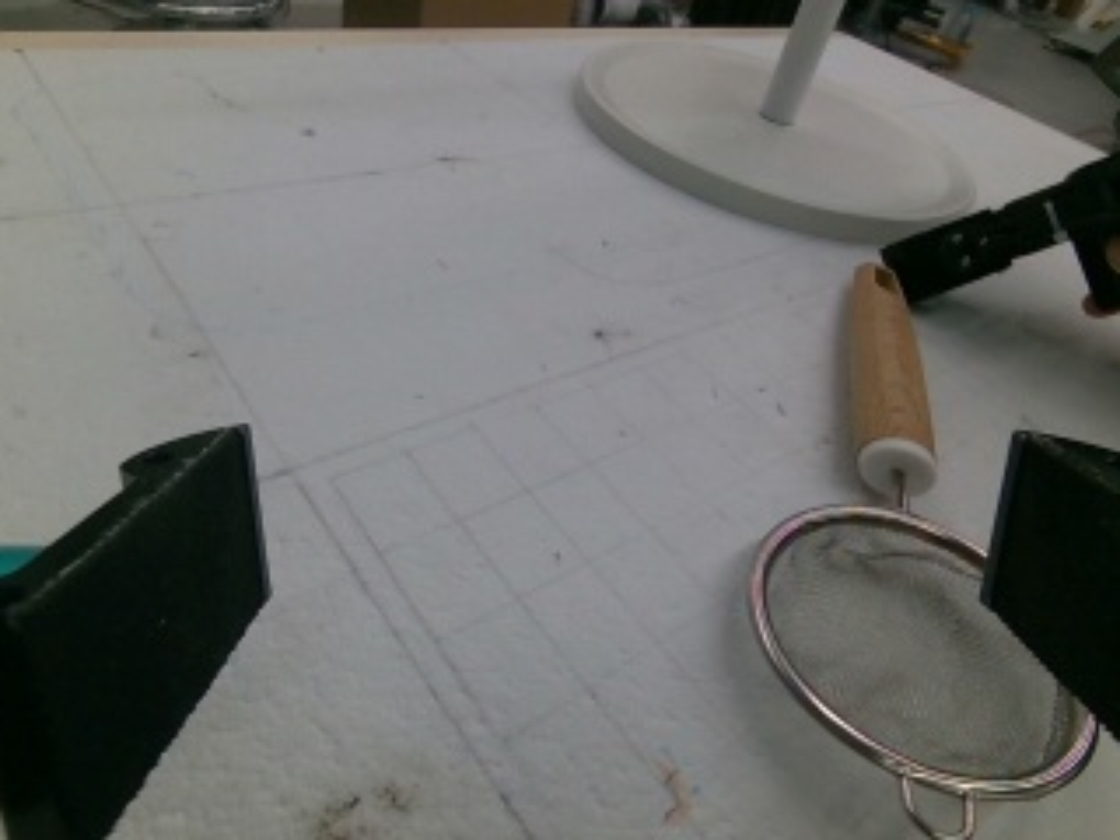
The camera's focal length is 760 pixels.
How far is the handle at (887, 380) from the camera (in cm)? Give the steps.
Actual size ~ 2.0 cm
Endpoints: (851, 385), (921, 377)
Size in pixels = sqrt((921 - 851)**2 + (385 - 377)**2) = 70 px
Distance = focal length * actual size / size in pixels = 760 * 2.0 / 70 = 21.7 cm
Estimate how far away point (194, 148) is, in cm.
27.6
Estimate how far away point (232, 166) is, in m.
0.272
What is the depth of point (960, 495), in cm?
21.8
